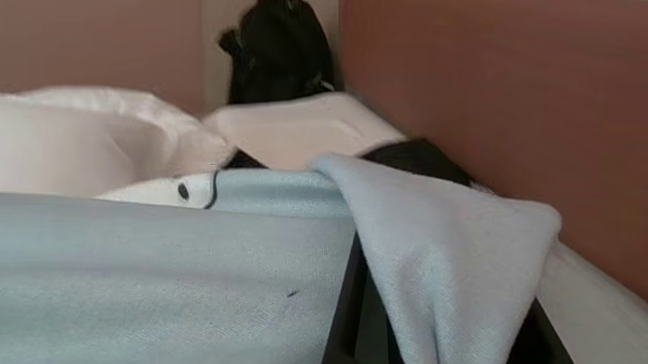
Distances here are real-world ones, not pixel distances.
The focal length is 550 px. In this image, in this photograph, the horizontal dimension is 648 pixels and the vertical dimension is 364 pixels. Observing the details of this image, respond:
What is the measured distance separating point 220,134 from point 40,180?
1.859 feet

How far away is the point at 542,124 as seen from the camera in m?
0.667

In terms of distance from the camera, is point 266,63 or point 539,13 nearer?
point 539,13

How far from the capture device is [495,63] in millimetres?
770

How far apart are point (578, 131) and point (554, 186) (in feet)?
0.257

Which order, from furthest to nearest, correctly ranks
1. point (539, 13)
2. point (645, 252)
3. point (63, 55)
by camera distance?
point (63, 55) > point (539, 13) > point (645, 252)

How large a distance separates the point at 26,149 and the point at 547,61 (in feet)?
2.275

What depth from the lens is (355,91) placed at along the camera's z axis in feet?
4.849

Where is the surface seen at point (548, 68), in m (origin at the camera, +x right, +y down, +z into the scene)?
(0.271, -0.137, 0.650)

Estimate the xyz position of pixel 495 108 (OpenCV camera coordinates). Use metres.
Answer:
(0.247, -0.105, 0.778)

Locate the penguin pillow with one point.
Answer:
(167, 191)

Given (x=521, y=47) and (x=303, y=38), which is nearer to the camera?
(x=521, y=47)

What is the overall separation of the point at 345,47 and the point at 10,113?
2.827ft

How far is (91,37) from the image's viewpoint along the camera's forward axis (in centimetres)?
207.3

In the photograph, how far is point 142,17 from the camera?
2091 millimetres

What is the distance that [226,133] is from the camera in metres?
1.292

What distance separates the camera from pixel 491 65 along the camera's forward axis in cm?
77.6

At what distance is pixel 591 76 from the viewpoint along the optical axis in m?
0.588
